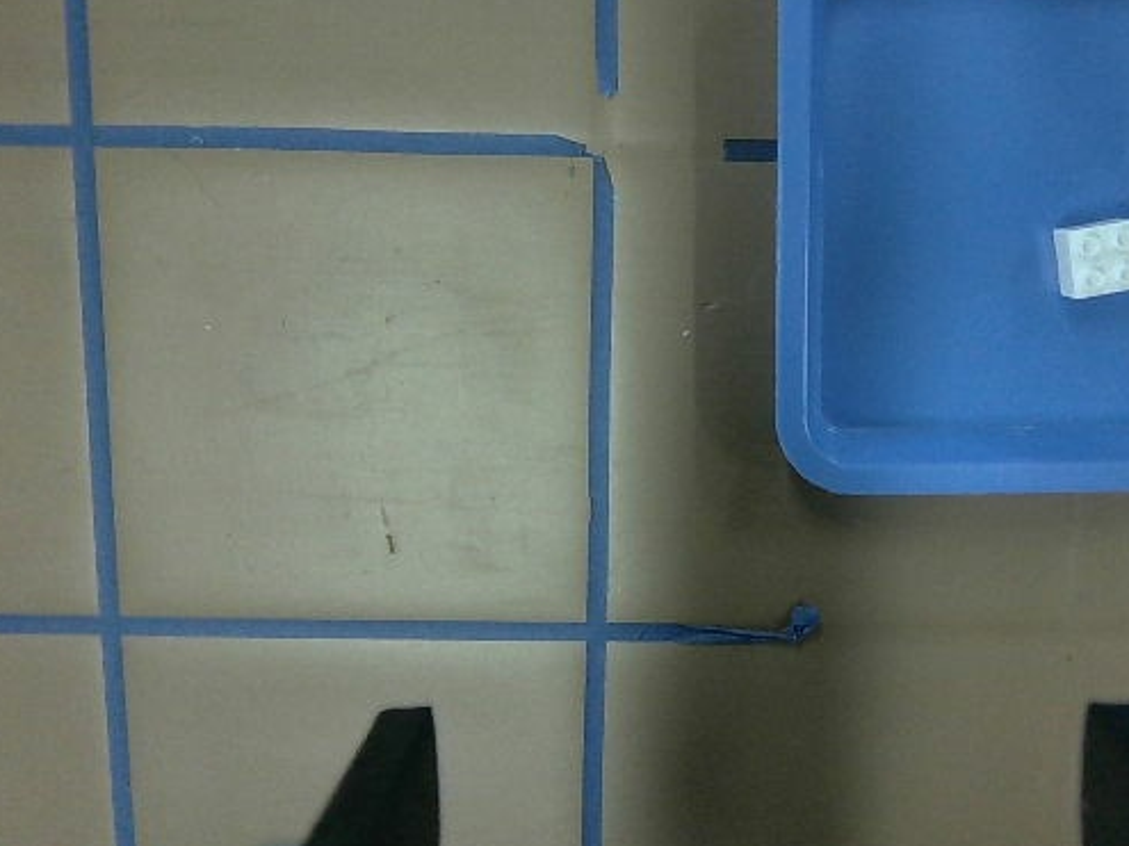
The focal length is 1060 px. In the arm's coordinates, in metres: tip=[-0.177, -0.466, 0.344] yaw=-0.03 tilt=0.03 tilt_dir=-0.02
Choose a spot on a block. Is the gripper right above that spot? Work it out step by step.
Block: pixel (1100, 263)
Where the gripper would land: (691, 373)
Offset right in the image ≈ 0.189 m
Offset up in the image ≈ 0.051 m
Image right, in the arm's axes = (cos(yaw), sin(yaw)) = (cos(-0.03), sin(-0.03)) = (1.000, -0.030)
Image up, in the arm's axes = (-sin(yaw), cos(yaw)) = (0.030, 1.000)
Move = offset right × image right + offset up × image up = 0.189 × (1.000, -0.030) + 0.051 × (0.030, 1.000) = (0.191, 0.045) m
Target = tip + move = (-0.177, -0.466) + (0.191, 0.045) = (0.014, -0.421) m
Distance to move = √(0.191² + 0.045²) = 0.196 m
Lined up (within 0.02 m)? 0.196 ≥ 0.02, so no
